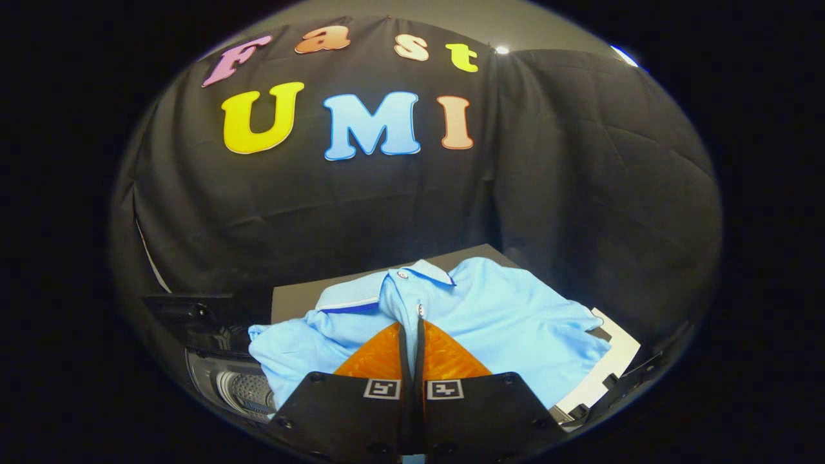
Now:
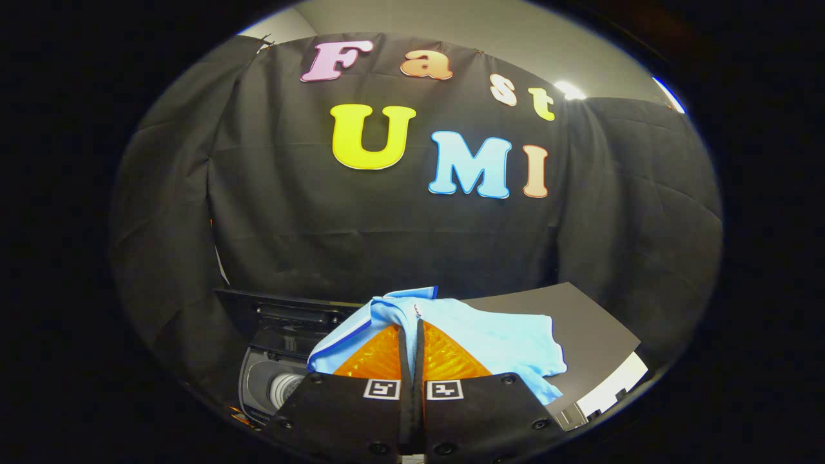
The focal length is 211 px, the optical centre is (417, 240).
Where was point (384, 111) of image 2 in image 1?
[271, 91]
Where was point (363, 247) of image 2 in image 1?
[270, 233]
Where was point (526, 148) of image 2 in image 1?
[440, 99]
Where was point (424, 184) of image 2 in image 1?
[320, 154]
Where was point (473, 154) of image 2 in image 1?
[372, 113]
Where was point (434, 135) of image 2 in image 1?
[327, 102]
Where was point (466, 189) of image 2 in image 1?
[368, 150]
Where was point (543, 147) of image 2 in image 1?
[463, 97]
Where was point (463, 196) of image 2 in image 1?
[365, 158]
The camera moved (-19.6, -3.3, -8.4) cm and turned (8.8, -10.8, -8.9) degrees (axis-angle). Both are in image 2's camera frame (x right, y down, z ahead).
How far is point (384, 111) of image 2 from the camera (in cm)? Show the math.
Match in image 1: (271, 91)
Lens distortion: too large to triangulate
Depth by eye ≈ 65.8 cm
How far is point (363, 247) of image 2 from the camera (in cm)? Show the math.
Match in image 1: (270, 233)
Lens distortion: too large to triangulate
Depth by eye ≈ 82.3 cm
